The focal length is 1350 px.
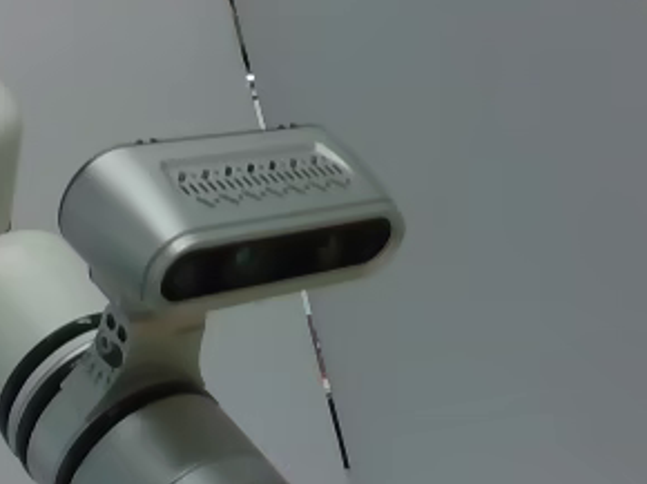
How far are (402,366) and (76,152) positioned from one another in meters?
0.274

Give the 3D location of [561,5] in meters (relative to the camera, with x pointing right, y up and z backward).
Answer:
(0.127, 0.127, -0.735)

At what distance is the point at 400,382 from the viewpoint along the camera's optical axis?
3.059 ft

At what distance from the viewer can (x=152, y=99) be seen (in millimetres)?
986

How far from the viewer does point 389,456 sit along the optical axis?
96.4 cm

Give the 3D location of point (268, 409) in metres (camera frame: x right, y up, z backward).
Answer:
(-0.040, -0.124, -0.992)

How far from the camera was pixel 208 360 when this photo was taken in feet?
3.201

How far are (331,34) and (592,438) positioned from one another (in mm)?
327

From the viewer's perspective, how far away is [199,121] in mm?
1001

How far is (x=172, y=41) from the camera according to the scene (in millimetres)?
1001

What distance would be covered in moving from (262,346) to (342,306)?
0.070m

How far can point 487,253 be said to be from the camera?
0.828 meters

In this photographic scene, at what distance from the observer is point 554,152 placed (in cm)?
76.1

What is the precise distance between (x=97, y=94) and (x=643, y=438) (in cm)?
45.5

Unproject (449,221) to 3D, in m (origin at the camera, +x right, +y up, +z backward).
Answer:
(0.079, 0.013, -0.852)

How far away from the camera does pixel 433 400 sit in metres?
0.903
